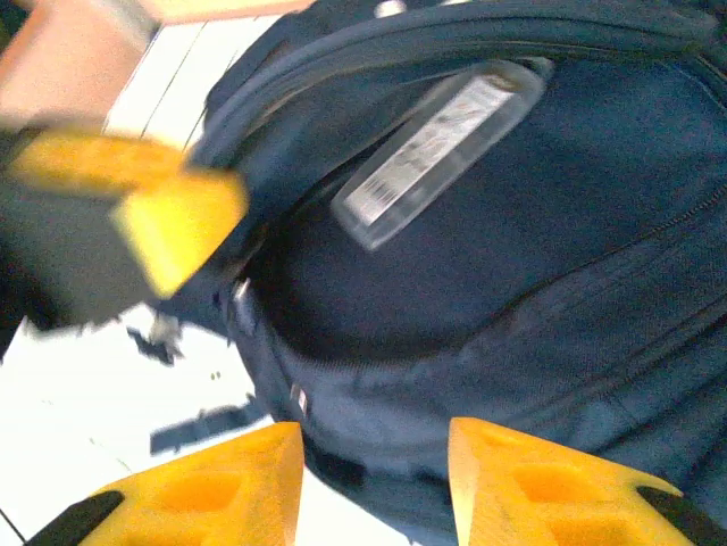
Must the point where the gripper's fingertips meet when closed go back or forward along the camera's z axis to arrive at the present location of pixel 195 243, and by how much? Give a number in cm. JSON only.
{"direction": "forward", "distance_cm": 5.1}

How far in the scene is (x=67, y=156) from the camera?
0.139 m

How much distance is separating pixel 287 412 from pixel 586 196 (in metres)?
0.178

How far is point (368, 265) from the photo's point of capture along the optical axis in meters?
0.239

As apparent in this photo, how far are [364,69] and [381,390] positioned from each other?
13.1 cm

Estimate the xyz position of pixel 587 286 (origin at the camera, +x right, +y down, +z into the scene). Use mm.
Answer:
(92, 3, 183)

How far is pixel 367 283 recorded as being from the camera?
0.773ft

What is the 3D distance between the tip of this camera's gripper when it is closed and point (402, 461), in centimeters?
11.2

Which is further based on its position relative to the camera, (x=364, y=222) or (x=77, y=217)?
(x=364, y=222)

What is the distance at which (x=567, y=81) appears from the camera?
22.7 cm

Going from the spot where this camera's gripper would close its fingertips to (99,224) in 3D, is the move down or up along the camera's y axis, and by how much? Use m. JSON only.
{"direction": "up", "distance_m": 0.050}

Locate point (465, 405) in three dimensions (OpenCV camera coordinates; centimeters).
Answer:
(4.2, 5.2, 18.3)

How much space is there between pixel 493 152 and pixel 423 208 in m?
0.046

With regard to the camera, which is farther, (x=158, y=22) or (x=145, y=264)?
(x=158, y=22)

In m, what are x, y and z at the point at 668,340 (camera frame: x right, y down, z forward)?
(0.116, 0.024, 0.168)

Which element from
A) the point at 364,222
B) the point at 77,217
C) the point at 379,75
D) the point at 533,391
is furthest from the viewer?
the point at 364,222

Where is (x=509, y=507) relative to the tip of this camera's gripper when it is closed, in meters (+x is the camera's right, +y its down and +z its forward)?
(0.017, -0.004, -0.035)

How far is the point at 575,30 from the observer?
0.144 m

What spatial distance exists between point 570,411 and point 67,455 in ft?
1.462

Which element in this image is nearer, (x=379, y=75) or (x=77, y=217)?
(x=77, y=217)

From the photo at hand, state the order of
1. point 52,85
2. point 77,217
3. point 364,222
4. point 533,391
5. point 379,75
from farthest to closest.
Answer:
1. point 52,85
2. point 364,222
3. point 533,391
4. point 379,75
5. point 77,217

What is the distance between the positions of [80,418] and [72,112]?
0.477 m

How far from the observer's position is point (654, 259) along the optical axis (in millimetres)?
181

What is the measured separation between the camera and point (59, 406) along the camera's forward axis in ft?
1.459

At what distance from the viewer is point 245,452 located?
0.248ft

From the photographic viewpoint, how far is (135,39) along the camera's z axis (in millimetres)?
707

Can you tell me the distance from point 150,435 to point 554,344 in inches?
13.48
